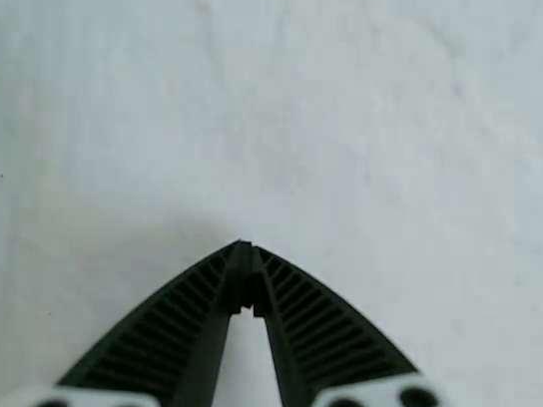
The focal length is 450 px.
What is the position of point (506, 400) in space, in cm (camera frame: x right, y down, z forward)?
(7.0, 5.8, 13.5)

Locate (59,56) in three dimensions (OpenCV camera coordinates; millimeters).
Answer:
(-74, -51, 156)

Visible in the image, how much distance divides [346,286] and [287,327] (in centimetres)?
5.2

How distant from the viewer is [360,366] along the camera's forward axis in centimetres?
8.3

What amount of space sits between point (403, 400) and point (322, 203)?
7.8 cm

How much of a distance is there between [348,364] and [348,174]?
0.245 feet

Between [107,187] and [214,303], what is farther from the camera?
[107,187]

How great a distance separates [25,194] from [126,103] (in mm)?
45

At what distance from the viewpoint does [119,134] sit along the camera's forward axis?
15.2cm

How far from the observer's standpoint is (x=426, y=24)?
5.94 inches

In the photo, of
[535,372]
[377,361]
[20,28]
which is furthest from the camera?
[20,28]

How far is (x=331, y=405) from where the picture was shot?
72 mm

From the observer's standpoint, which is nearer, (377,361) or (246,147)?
(377,361)

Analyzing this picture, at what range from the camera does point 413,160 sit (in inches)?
5.73

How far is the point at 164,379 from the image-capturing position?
0.082 meters

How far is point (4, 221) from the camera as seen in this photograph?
0.494ft

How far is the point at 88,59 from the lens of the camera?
0.156 m

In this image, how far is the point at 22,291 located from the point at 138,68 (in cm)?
8.3

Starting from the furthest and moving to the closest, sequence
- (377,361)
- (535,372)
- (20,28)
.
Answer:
1. (20,28)
2. (535,372)
3. (377,361)

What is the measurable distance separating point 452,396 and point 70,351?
118 millimetres

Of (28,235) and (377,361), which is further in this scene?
(28,235)

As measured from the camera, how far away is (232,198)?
5.81 inches

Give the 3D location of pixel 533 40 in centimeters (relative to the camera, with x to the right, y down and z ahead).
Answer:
(8.7, -5.4, 14.8)
